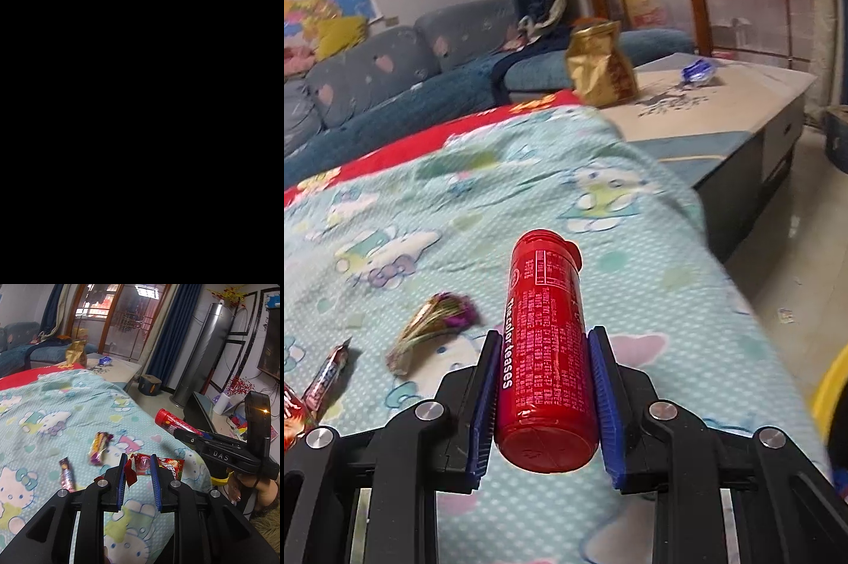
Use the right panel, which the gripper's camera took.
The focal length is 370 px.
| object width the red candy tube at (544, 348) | 2.5 centimeters |
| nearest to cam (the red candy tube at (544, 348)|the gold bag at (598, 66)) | The red candy tube |
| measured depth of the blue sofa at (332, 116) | 207.7 centimeters |
